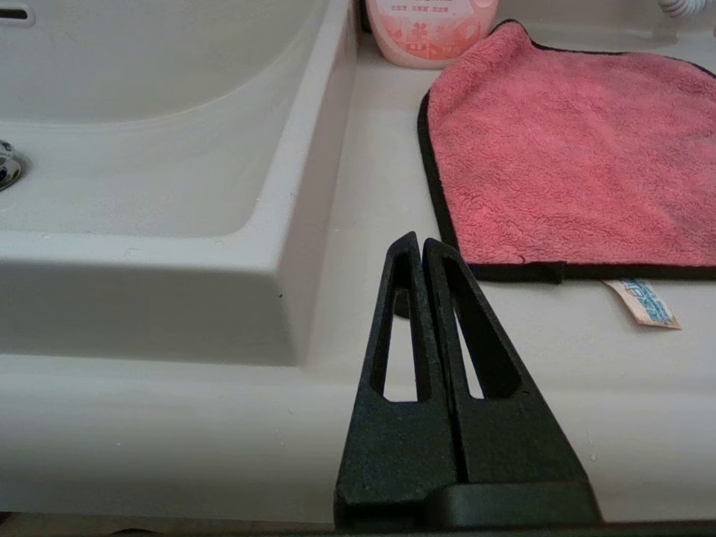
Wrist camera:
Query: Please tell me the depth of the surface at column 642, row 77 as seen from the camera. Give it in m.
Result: 0.392
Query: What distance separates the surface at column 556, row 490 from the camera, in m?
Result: 0.061
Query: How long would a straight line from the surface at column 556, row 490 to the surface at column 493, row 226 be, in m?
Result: 0.205
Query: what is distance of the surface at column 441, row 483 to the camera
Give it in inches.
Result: 2.6
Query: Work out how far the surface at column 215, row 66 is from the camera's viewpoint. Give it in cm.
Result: 41.0
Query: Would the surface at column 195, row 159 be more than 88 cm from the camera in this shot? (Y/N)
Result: N.
